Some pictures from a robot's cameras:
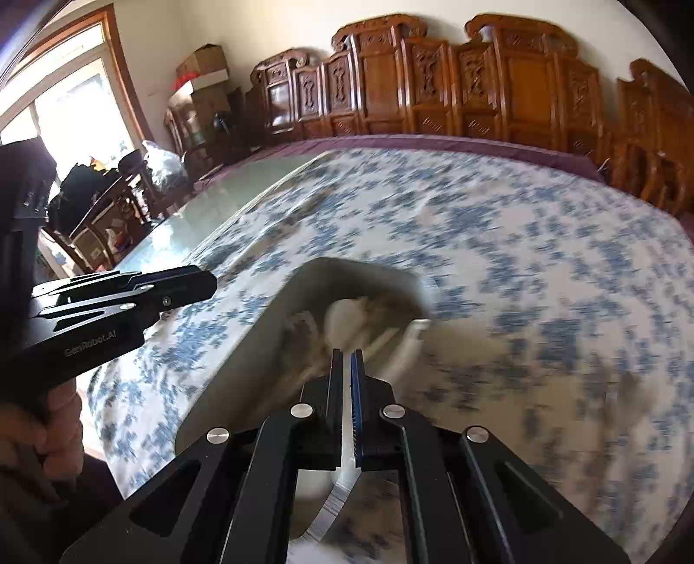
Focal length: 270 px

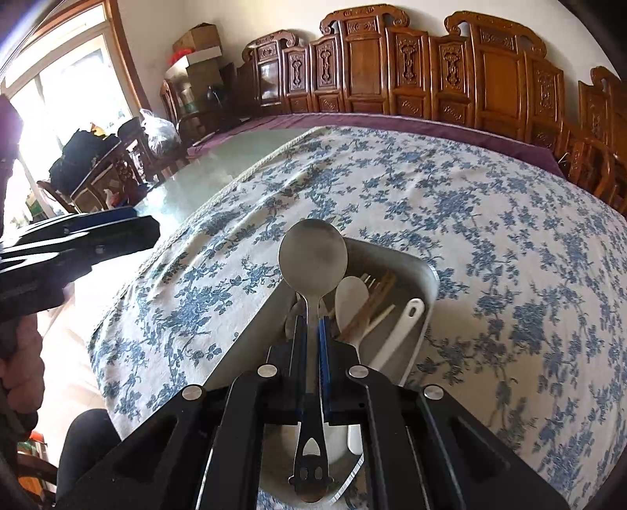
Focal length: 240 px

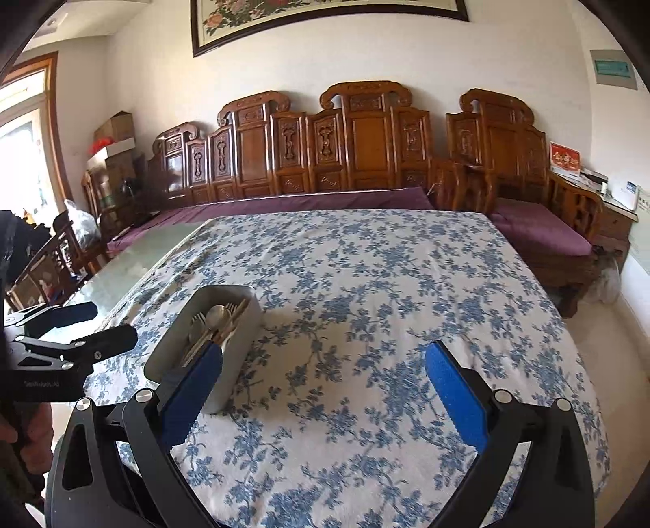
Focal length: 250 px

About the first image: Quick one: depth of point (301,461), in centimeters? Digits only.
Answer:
6.7
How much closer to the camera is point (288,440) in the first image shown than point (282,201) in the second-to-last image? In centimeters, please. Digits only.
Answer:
31.7
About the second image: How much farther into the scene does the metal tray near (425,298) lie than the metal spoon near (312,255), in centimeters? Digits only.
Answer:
5.1
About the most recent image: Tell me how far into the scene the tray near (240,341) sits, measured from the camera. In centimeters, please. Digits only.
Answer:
32.6
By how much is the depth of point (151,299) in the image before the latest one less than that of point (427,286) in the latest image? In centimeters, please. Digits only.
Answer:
13.8
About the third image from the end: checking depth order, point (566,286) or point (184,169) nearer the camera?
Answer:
point (566,286)
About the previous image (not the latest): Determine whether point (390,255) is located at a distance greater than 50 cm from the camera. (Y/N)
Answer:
N
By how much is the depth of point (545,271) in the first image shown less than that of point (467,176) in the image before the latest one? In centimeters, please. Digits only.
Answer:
11.6
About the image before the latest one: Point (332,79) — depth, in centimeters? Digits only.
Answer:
108.1
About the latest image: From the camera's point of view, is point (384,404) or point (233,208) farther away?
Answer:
point (233,208)
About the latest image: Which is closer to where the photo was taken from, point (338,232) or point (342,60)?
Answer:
point (338,232)
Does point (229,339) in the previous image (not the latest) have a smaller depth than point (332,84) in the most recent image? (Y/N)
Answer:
Y
